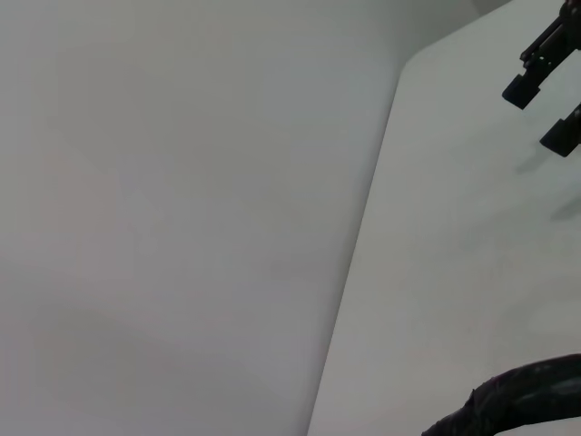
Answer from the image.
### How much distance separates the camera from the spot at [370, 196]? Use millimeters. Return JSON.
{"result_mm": 611}

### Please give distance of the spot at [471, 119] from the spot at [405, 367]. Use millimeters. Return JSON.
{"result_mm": 264}

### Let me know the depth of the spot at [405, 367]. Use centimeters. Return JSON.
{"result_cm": 45}

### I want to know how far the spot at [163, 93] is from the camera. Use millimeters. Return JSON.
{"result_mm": 441}

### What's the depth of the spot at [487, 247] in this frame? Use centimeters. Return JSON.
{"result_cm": 45}

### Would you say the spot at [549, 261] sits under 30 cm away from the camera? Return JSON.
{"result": false}

